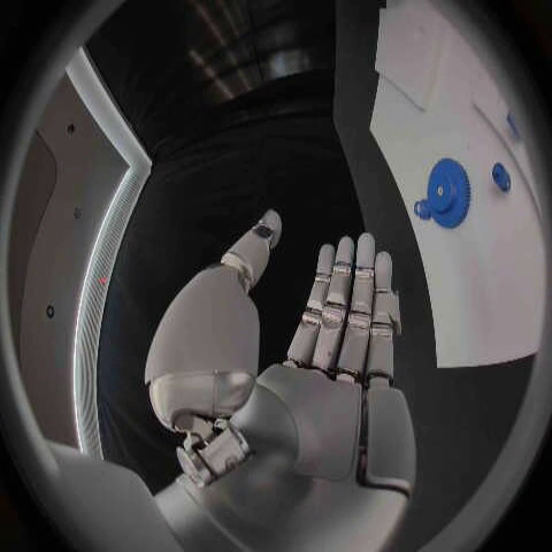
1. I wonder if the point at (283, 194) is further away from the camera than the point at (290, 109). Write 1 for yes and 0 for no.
0
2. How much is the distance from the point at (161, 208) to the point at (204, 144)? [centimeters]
59.8 cm
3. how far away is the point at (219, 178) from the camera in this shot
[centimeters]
93.3 cm
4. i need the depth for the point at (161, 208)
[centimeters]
100.3 cm
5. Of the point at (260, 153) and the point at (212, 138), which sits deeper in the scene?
the point at (212, 138)
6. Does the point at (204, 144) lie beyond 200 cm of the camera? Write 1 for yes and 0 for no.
0
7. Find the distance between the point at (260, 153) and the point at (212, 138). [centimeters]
61.6 cm
